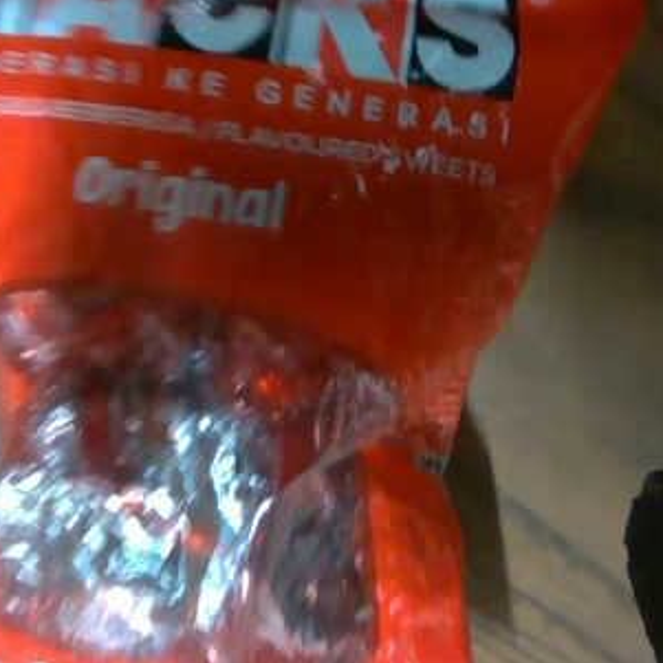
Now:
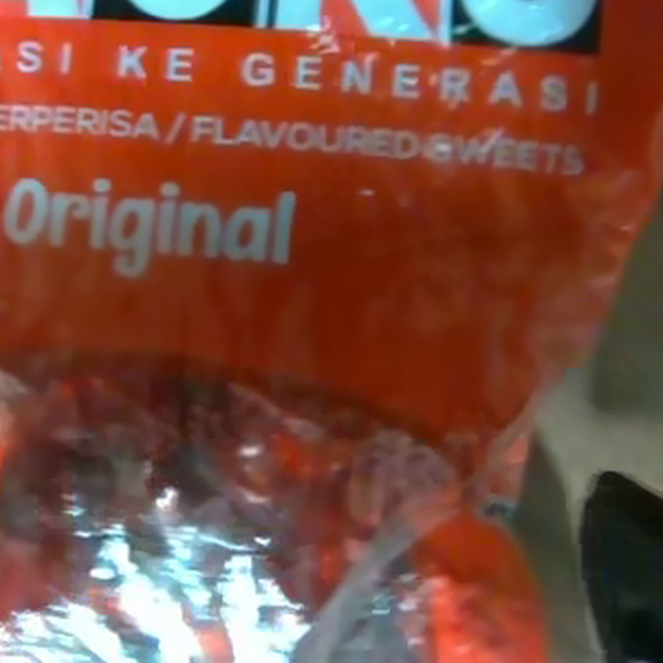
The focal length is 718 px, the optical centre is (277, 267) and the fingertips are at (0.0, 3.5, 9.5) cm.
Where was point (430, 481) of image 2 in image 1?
[375, 403]
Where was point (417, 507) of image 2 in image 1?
[363, 422]
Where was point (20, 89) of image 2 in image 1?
[96, 92]
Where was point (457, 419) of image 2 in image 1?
[398, 359]
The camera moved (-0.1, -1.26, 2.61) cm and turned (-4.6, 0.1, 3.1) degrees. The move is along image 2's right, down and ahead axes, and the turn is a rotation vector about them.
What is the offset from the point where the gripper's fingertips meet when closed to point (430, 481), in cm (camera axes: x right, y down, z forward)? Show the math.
Same point in image 1: (375, 403)
Lens distortion: small
Corrected for the turn = (375, 403) rotated by (4.6, -0.1, -3.1) degrees = (378, 339)
Shift in y = 339 - 481 = -142 px
Pixels from centre = 339 - 267 = 72 px
Depth = (focal length * move down - pixels from centre * move ahead) / shift = (718 * (-1.26) - 72 * 2.61) / (-142) = (-904.68 - 187.92) / (-142) = -1092.6 / (-142) = 7.7 cm
Right of the camera = (x - centre x) * depth / focal length = (430 - 277) * 7.7 / 718 = 1.6 cm
Down from the camera = (y - centre y) * depth / focal length = (481 - 267) * 7.7 / 718 = 2.3 cm
Offset = (right, down, depth) - fingertips = (1.6, 2.3, 7.7) - (0.0, 3.5, 9.5) = (1.6, -1.2, -1.8) cm
Would the fingertips close on that exact spot? no
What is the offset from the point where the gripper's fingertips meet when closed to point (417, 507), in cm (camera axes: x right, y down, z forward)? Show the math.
Same point in image 1: (363, 422)
Lens distortion: small
Corrected for the turn = (363, 422) rotated by (4.6, -0.1, -3.1) degrees = (367, 358)
Shift in y = 358 - 507 = -149 px
Pixels from centre = 358 - 267 = 91 px
Depth = (focal length * move down - pixels from centre * move ahead) / shift = (718 * (-1.26) - 91 * 2.61) / (-149) = (-904.68 - 237.51) / (-149) = -1142.19 / (-149) = 7.7 cm
Right of the camera = (x - centre x) * depth / focal length = (417 - 277) * 7.7 / 718 = 1.5 cm
Down from the camera = (y - centre y) * depth / focal length = (507 - 267) * 7.7 / 718 = 2.6 cm
Offset = (right, down, depth) - fingertips = (1.5, 2.6, 7.7) - (0.0, 3.5, 9.5) = (1.5, -0.9, -1.8) cm
Would the fingertips close on that exact spot? maybe
